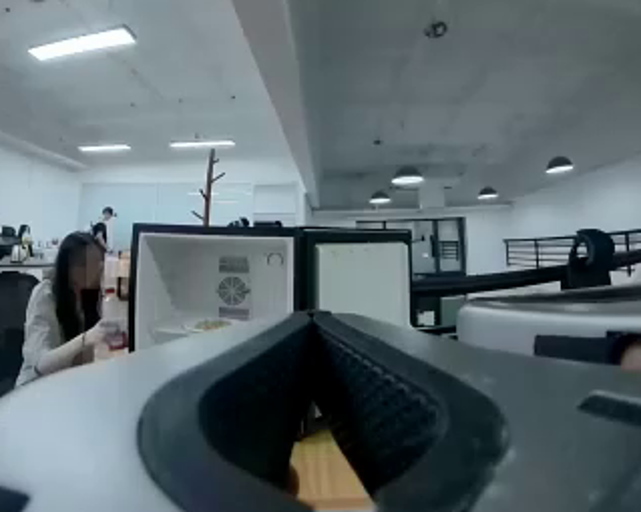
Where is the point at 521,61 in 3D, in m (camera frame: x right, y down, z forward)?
(2.660, -2.315, 2.944)

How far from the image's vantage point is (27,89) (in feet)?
9.648

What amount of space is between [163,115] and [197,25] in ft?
8.191

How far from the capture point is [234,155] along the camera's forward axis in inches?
204.39

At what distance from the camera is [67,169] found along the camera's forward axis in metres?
4.531

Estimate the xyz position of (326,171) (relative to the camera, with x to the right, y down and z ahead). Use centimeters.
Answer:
(12.7, -162.0, 570.6)

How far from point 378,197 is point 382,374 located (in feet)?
19.133

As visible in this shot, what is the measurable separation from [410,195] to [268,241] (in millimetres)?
5675

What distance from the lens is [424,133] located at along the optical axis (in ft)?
15.847

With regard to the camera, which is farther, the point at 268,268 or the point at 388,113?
the point at 388,113

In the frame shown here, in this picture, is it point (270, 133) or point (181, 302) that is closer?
point (181, 302)

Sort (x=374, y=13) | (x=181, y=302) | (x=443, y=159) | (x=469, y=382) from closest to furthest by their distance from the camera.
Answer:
(x=469, y=382)
(x=181, y=302)
(x=374, y=13)
(x=443, y=159)

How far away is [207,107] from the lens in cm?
442.8

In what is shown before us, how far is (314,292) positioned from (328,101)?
403.0 cm

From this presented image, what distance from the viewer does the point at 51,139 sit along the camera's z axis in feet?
12.981

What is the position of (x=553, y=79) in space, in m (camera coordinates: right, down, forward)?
(3.449, -2.301, 3.258)

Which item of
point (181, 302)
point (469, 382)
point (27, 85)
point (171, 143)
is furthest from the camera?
point (171, 143)

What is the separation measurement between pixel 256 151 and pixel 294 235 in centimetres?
506.4

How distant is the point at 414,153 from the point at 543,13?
11.228 ft

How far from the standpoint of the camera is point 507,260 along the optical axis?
6.034m

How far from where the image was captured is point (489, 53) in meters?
2.841

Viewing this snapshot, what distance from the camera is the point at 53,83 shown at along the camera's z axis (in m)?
2.988

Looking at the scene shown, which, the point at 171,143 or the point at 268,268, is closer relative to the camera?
the point at 268,268
